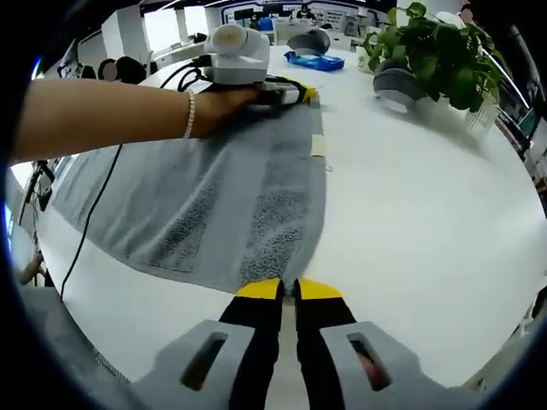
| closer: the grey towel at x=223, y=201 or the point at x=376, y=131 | grey towel at x=223, y=201 |
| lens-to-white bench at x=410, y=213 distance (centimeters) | 14.8 |
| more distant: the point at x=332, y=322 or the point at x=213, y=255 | point at x=213, y=255 |
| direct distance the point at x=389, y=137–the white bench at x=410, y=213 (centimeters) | 12.7 |
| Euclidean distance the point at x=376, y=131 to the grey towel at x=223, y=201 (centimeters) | 22.1 |
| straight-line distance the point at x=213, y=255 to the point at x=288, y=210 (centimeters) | 7.3 |
